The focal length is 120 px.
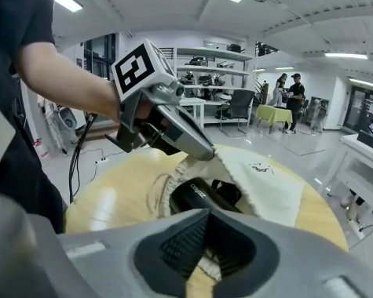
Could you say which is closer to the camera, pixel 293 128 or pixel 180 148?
pixel 180 148

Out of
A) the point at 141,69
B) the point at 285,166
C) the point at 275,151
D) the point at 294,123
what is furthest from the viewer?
the point at 294,123

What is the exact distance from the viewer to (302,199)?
0.628 feet

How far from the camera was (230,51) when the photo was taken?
85.84 inches

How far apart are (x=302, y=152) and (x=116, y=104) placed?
2.849 m

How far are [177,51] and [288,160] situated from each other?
3233 millimetres

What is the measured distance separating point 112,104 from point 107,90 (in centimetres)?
2.3

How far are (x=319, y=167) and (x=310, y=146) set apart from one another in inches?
37.22

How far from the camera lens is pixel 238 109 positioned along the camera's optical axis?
92.57 inches

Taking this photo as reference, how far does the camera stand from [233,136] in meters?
2.531

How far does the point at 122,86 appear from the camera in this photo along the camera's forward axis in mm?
140

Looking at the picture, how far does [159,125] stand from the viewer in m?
0.170

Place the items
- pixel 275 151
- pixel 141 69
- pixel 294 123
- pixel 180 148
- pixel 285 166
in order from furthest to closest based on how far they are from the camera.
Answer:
pixel 294 123 → pixel 275 151 → pixel 285 166 → pixel 180 148 → pixel 141 69

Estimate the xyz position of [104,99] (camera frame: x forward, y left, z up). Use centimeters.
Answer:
(16.4, 12.7, 7.4)

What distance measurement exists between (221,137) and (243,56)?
2122mm

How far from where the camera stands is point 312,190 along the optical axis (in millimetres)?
202

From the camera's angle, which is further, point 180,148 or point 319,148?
point 319,148

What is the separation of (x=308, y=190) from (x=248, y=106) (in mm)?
2591

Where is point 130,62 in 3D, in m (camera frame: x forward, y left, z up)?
(0.130, 0.075, 0.109)

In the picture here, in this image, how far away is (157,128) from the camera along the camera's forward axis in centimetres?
17.2

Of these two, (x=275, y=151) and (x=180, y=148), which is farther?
(x=275, y=151)

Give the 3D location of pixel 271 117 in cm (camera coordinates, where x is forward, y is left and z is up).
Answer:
(238.2, -202.8, 79.7)

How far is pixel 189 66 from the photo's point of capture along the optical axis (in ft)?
7.498
